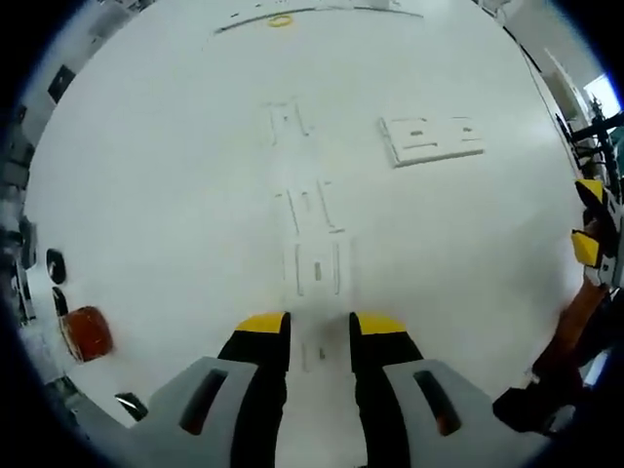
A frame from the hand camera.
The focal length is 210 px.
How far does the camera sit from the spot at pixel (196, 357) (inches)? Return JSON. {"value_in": 5.2}
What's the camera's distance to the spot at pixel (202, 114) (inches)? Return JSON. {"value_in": 5.7}
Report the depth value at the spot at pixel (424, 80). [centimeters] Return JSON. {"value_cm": 15.0}
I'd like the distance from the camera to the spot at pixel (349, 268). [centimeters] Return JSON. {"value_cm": 14.3}
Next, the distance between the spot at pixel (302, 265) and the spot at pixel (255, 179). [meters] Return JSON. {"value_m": 0.070}
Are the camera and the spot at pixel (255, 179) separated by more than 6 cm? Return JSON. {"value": true}
